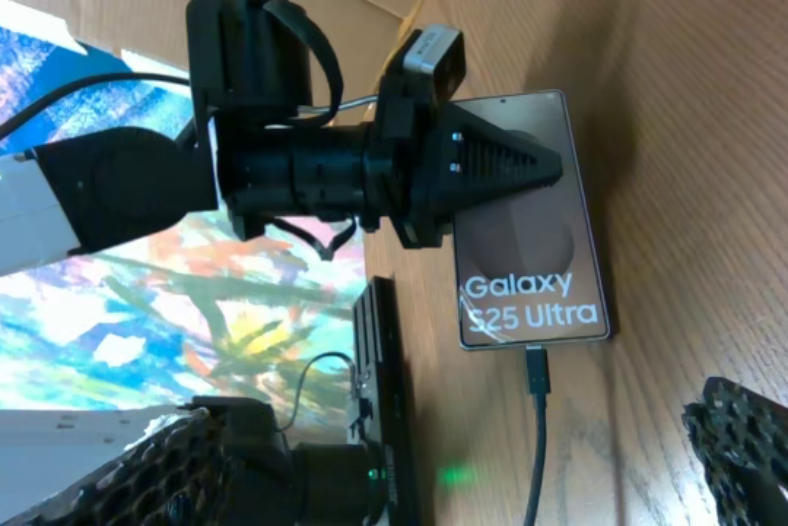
To reach the phone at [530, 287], the hand has to go right.
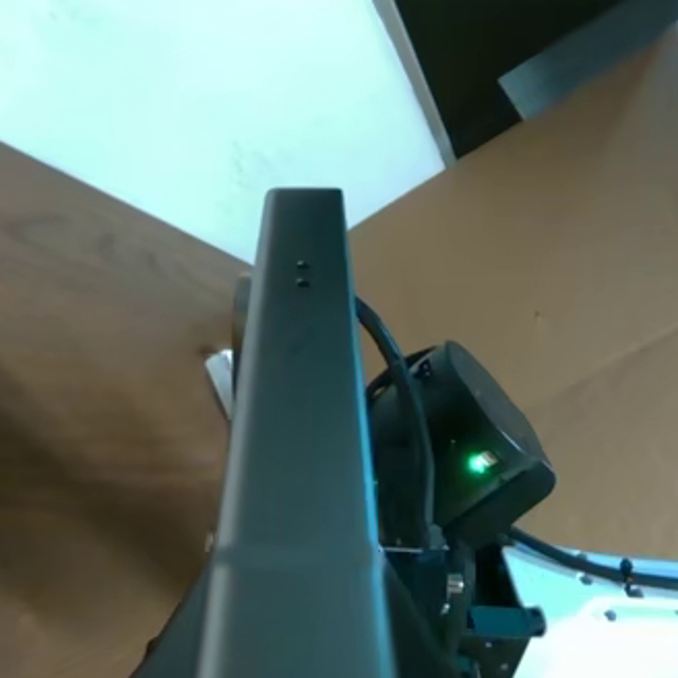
To reach the small green light, the hand has to go right.
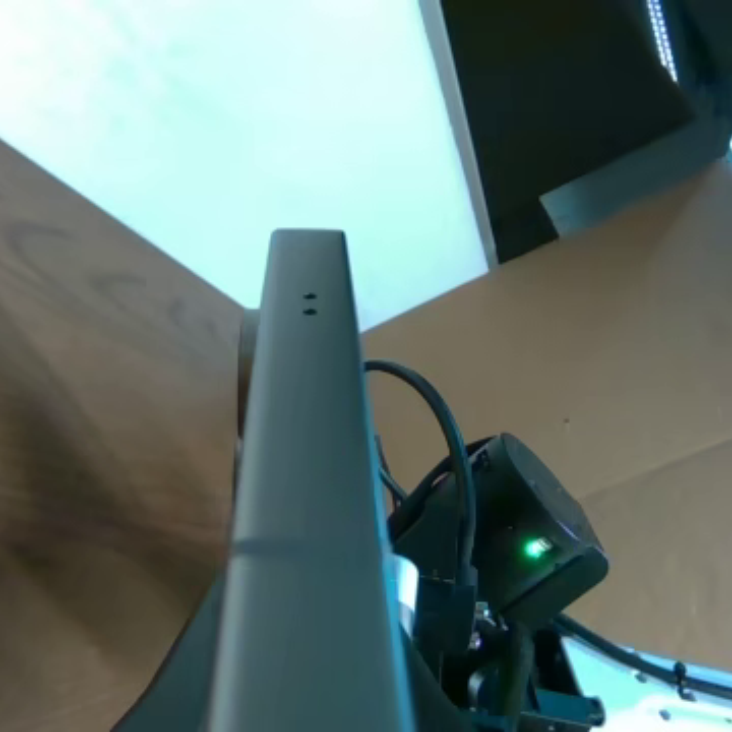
To reach the small green light, the hand has to go right.
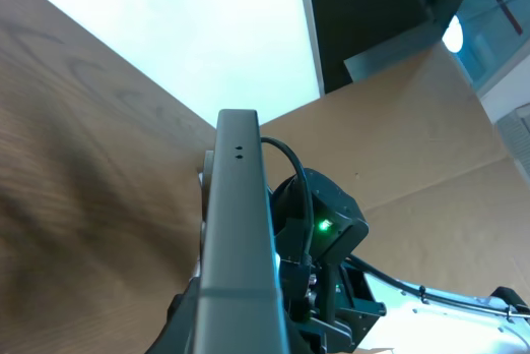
To reach the small green light, the hand has to go right.
